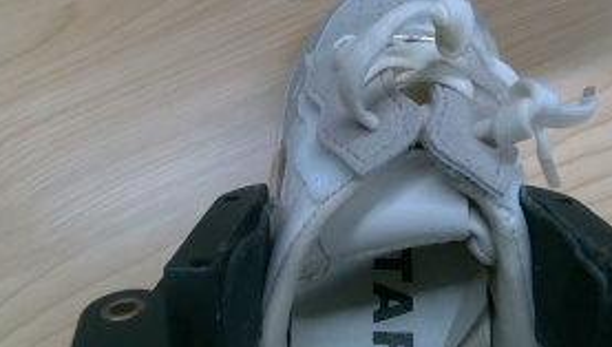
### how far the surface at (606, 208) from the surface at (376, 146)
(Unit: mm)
119

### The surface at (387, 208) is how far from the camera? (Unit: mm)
88

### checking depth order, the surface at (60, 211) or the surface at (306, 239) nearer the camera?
surface at (306, 239)

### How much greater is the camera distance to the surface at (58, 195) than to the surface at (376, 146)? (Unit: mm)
89

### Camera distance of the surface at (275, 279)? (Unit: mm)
91

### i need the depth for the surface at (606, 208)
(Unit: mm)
161

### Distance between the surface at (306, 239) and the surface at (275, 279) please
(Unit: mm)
10

